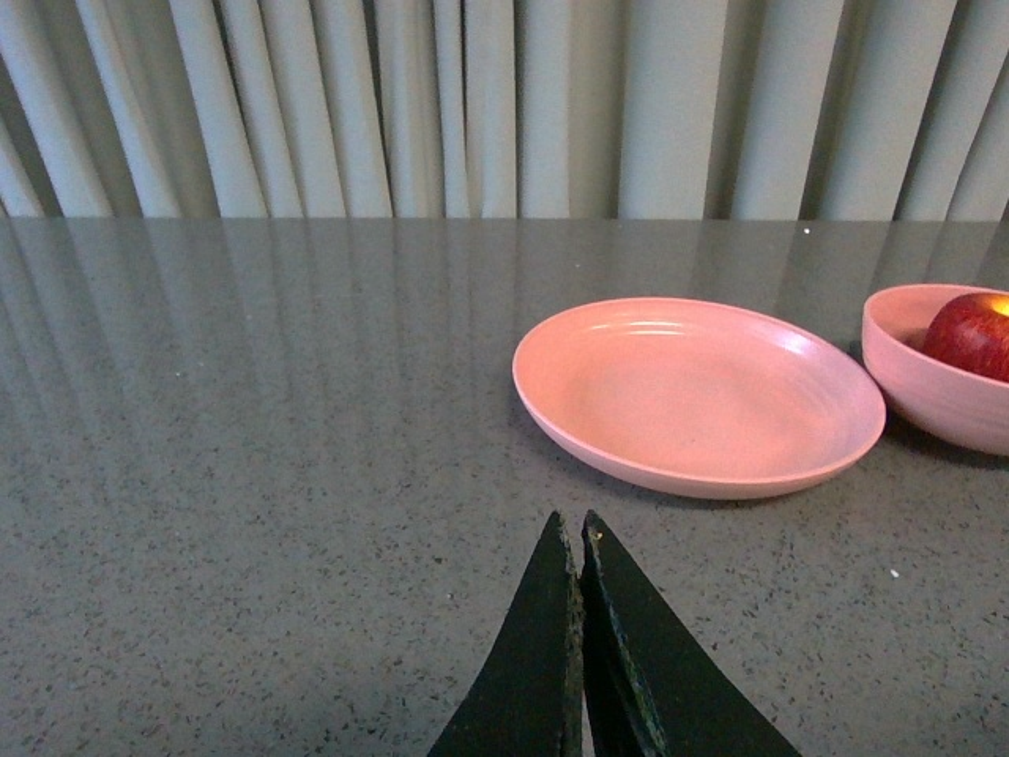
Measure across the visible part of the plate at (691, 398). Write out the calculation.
Actual span ≈ 18.5 cm
Edge pixels: (512, 362), (879, 435)
Span in pixels = sqrt((879 - 512)^2 + (435 - 362)^2) = 374 px
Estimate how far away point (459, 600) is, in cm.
24.4
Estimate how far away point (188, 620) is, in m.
0.236
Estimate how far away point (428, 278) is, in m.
0.546
